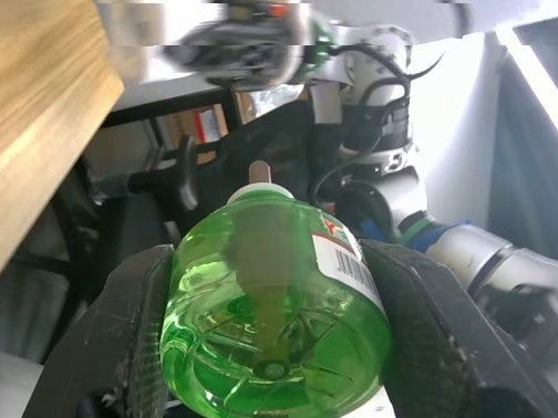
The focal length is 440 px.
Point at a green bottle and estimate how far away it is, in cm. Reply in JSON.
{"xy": [276, 334], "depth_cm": 7.7}
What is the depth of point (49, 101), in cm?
35.5
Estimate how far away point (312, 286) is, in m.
0.07
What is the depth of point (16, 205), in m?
0.29
